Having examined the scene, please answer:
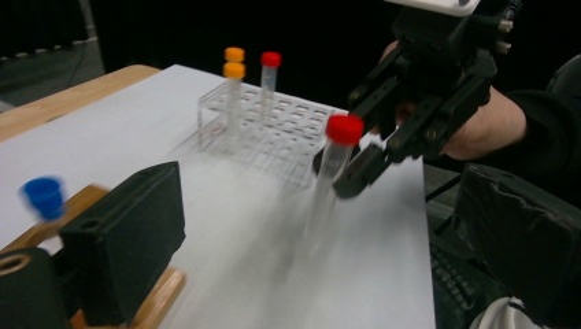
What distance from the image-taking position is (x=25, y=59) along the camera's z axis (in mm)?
1884

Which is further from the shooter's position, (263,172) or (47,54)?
(47,54)

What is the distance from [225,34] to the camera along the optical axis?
110.6 cm

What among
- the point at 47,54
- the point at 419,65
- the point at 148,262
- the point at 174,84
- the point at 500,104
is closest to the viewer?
the point at 148,262

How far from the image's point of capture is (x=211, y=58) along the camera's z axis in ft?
3.938

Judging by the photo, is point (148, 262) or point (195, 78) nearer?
point (148, 262)

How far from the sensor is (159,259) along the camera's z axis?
0.075 m

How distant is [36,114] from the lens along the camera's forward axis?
0.435 metres

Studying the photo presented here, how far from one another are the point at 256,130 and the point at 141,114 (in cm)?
20.8

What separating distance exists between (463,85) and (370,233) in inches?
7.17

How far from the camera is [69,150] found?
0.355 metres

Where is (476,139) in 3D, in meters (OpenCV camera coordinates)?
(0.147, -0.020, 0.234)

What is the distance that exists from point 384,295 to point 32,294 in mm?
270

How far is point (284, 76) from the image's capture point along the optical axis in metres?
1.052

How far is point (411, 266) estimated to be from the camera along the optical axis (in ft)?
0.968

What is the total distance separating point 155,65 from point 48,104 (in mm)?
1078

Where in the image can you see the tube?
(330, 170)

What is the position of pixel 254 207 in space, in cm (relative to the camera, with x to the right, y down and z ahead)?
(-4.0, 4.7, 32.7)
